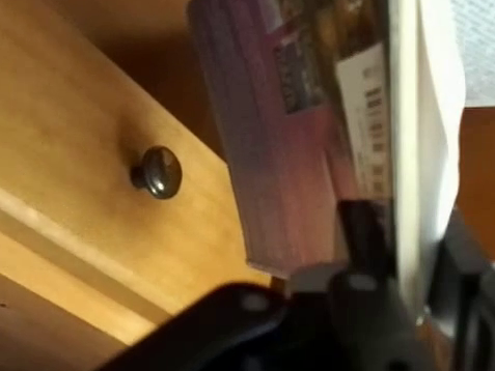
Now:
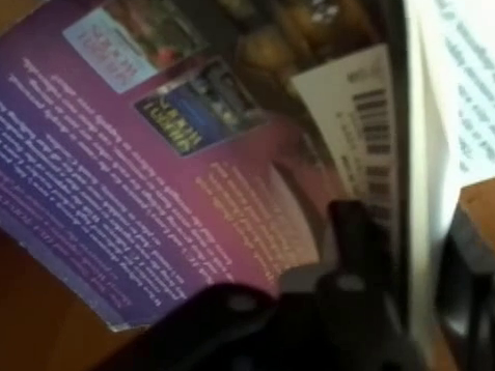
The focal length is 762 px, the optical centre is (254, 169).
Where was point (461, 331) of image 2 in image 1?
on the gripper
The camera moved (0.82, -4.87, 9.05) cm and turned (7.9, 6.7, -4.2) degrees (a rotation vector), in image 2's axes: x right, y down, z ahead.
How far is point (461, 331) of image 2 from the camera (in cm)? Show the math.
Match in image 1: it moves with the camera, so can't triangulate
Depth by eye ≈ 14.7 cm
